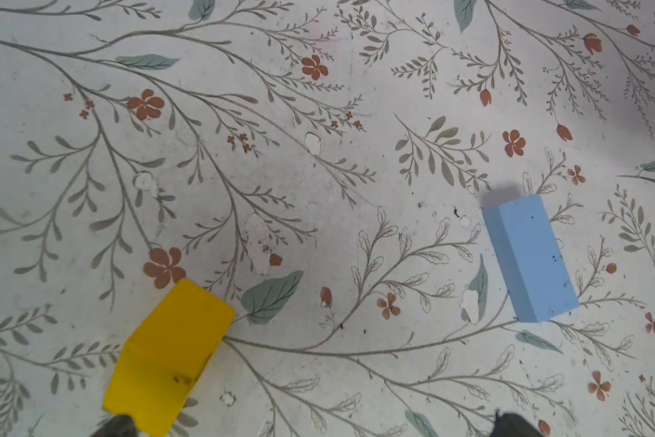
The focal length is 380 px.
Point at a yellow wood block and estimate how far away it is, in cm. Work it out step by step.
Pixel: (170, 358)
Edges: (130, 335), (200, 376)
Span in the image = √((200 - 130)² + (376 - 335)²) = 81 px
True span ≈ 3.0 cm
Depth = focal length × true span / span in the image = 380 × 3.0 / 81 = 14.1 cm
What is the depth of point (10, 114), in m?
0.173
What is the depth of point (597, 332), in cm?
21.6
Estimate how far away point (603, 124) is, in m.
0.249
